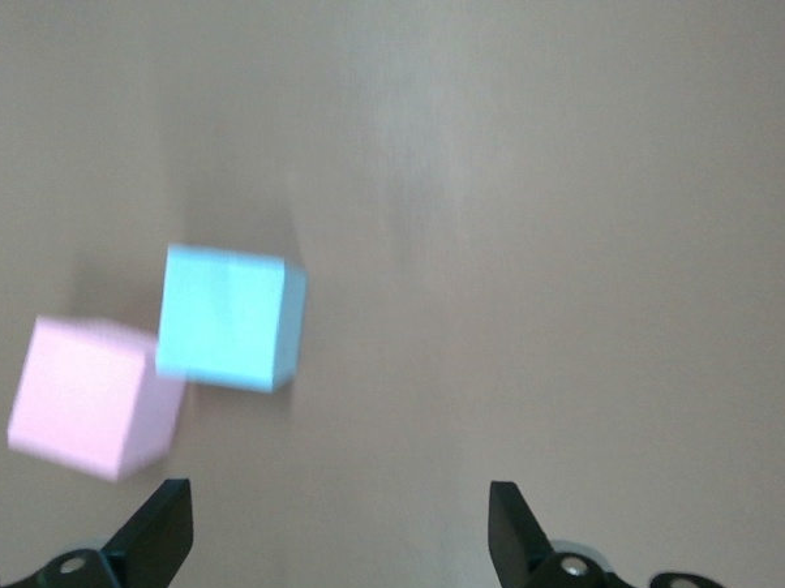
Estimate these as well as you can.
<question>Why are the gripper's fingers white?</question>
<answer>The gripper's fingers are actually black.</answer>
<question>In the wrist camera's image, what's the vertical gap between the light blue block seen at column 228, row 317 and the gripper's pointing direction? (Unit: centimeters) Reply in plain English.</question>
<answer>Viewed through the wrist-mounted camera, the light blue block seen at column 228, row 317 is displaced vertically from the gripper's boresight by 5.5 centimeters up.</answer>
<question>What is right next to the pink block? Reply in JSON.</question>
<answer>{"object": "blue block", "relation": "next to", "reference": "pink block"}</answer>
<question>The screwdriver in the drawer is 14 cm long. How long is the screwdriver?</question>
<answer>14 cm</answer>
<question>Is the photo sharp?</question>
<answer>No, it's somewhat blurry.</answer>
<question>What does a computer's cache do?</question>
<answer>It keeps frequently used data close at hand so it can be accessed faster.</answer>
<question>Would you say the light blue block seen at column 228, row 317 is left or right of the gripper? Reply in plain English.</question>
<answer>To line up with the light blue block seen at column 228, row 317, the gripper must shift left.</answer>
